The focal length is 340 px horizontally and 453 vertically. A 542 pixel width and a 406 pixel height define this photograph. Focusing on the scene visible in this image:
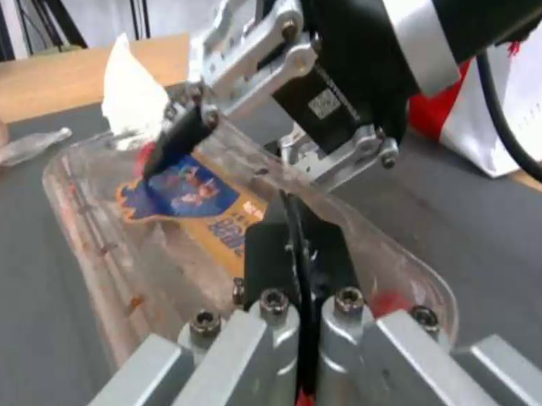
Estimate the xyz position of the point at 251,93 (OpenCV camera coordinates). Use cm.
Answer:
(-0.8, -3.3, 13.9)

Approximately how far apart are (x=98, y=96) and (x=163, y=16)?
315.0 cm

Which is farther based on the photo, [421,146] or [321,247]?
[421,146]

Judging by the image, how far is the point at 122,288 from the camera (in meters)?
0.17

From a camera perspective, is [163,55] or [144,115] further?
[163,55]

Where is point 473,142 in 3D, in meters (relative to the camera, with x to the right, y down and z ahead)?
(0.143, -0.032, 0.249)

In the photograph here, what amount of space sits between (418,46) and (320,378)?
0.09 metres

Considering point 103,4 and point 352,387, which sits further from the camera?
point 103,4

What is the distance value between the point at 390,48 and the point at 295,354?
0.09 metres

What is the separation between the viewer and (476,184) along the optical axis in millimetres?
248

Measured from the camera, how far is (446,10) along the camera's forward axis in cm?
11.7

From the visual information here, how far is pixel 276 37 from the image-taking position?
0.415ft

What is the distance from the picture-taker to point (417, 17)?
12.0 centimetres

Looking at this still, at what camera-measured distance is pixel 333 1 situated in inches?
4.93

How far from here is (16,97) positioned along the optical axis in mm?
408

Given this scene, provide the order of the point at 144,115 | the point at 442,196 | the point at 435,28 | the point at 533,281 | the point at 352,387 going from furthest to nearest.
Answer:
the point at 144,115 → the point at 442,196 → the point at 533,281 → the point at 435,28 → the point at 352,387

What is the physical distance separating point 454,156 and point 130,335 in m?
0.25

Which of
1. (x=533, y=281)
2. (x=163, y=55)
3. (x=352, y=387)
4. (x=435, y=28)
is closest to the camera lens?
(x=352, y=387)

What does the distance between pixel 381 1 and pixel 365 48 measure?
0.01 meters

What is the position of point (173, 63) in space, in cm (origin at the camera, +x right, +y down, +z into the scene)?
(-14.6, -15.5, 50.8)

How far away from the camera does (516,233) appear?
0.21 meters

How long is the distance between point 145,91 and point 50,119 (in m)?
0.13

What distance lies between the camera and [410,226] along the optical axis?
8.30 inches
